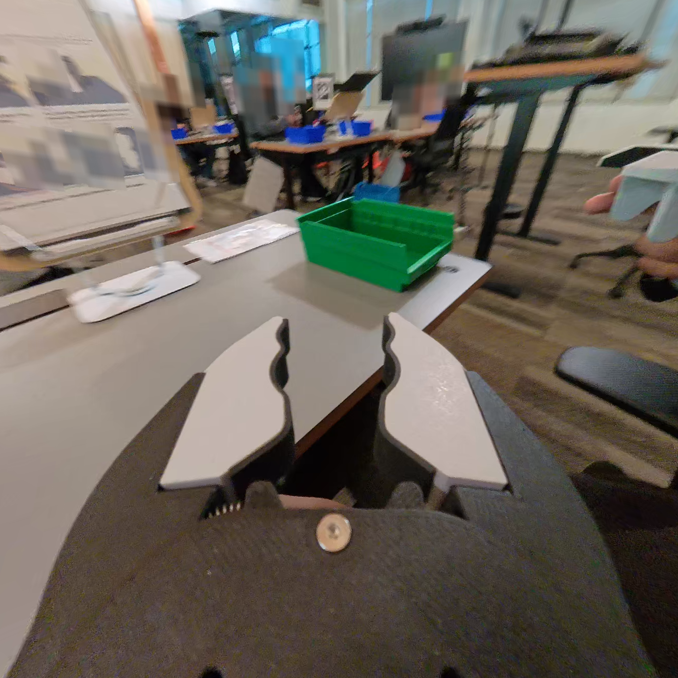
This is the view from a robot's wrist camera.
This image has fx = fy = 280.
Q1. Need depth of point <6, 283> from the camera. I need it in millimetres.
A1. 2236 millimetres.

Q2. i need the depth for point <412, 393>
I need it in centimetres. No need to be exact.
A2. 8 centimetres.

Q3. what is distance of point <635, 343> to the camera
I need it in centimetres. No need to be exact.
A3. 143 centimetres.

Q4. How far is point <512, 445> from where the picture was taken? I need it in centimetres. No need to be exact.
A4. 7 centimetres.

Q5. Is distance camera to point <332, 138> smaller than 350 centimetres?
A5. Yes.

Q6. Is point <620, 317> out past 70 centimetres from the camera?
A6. Yes.

